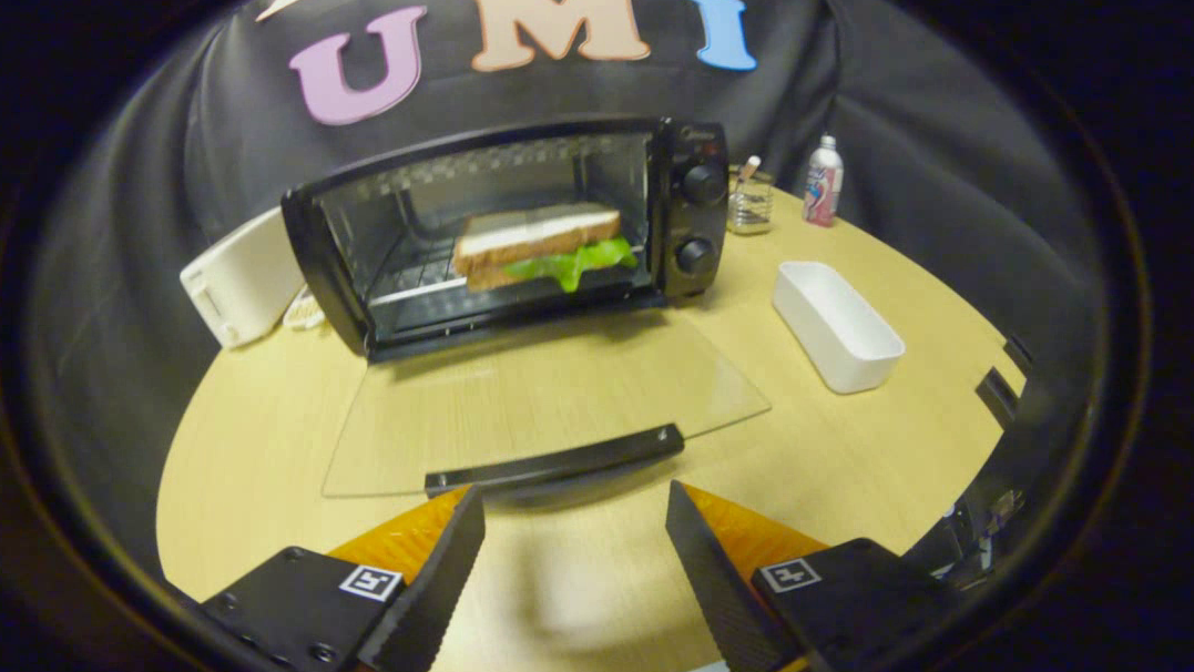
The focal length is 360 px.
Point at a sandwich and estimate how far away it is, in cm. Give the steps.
Position in the image: (557, 241)
Opposite edges: (452, 264), (625, 239)
Apparent size = sqrt((625 - 452)^2 + (264 - 239)^2) = 175 px
Actual size ≈ 12.2 cm
Distance from the camera = focal length * actual size / apparent size = 360 * 12.2 / 175 = 25.1 cm
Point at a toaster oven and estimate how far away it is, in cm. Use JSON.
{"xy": [379, 219], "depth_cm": 29.9}
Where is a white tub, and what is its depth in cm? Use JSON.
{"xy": [853, 335], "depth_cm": 26.0}
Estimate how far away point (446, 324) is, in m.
0.30
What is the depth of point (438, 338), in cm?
30.0
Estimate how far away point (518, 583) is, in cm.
15.4
